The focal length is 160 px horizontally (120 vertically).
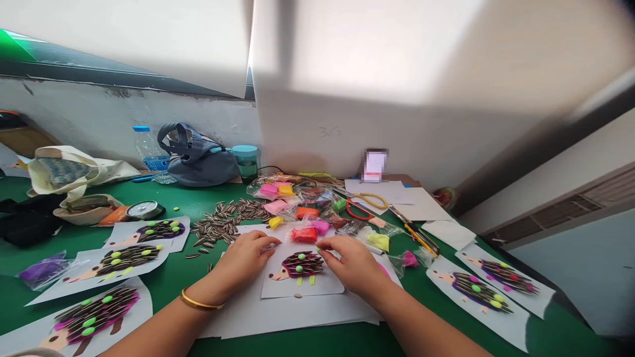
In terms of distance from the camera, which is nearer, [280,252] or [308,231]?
[280,252]

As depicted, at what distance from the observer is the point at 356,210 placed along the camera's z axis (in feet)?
1.668

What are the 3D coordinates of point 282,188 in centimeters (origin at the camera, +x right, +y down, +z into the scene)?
(-9.1, 3.0, 49.9)

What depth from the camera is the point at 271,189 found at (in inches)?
18.66

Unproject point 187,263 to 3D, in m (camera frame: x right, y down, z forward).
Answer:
(-0.252, 0.223, 0.322)

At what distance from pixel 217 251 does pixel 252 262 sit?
0.130 meters

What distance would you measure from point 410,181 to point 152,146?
891 millimetres

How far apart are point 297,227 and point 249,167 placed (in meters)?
0.310

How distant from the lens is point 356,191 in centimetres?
56.5

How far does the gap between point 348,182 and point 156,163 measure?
0.634 metres

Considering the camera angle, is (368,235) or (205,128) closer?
(368,235)

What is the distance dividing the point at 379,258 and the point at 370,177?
0.343m

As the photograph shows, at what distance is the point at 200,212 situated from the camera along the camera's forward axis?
1.399 feet

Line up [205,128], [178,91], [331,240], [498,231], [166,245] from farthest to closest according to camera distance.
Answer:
[498,231] > [205,128] > [178,91] > [166,245] > [331,240]

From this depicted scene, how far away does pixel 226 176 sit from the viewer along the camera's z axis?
21.06 inches

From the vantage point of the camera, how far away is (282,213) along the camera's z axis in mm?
424

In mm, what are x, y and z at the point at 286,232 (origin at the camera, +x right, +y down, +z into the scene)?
(-62, 170, 394)

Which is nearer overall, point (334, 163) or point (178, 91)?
point (178, 91)

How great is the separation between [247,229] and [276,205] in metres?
0.110

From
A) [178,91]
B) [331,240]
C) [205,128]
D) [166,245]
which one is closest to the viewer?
[331,240]

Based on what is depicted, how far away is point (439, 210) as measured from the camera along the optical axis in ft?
1.619

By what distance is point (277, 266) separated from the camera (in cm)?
32.4

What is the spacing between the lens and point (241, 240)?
0.324 meters
